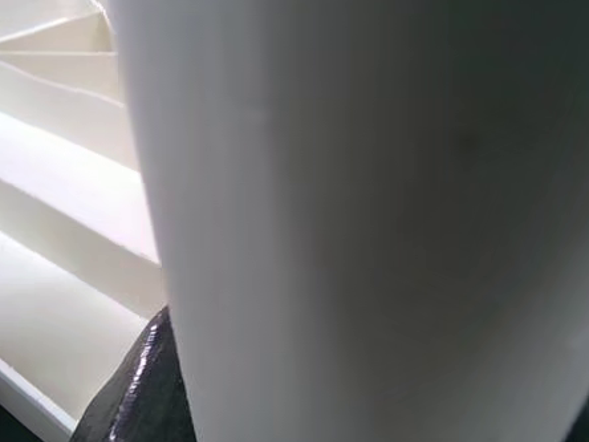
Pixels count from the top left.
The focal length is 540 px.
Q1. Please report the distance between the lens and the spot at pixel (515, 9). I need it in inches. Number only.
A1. 1.6

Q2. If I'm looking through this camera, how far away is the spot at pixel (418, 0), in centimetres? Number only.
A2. 4.0

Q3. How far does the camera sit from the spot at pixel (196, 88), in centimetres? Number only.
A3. 4.9

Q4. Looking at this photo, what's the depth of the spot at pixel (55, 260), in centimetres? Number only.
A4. 23.5

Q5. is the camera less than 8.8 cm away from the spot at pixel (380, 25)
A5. yes

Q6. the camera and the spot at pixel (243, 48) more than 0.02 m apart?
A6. yes

